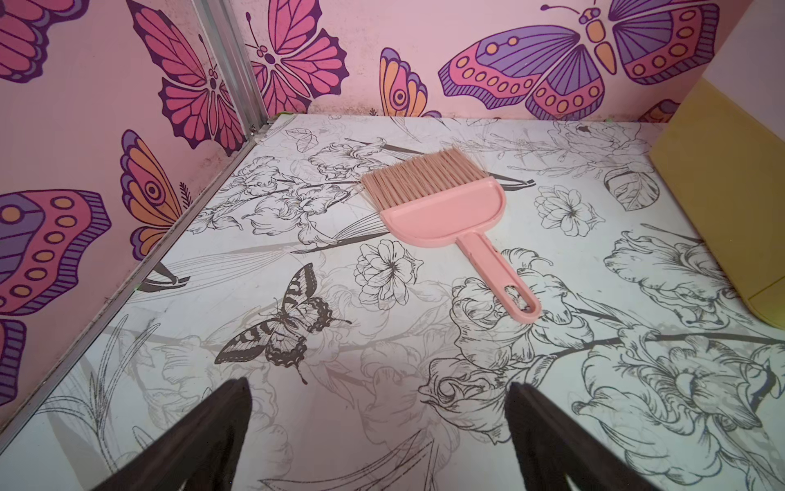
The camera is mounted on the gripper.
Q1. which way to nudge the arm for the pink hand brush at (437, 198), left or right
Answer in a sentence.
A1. The pink hand brush at (437, 198) lies to the gripper's right.

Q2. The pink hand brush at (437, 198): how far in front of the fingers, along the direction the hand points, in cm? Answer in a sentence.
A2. Along the gripper's pointing direction, the pink hand brush at (437, 198) lies ahead of the fingertips by 19.0 cm.

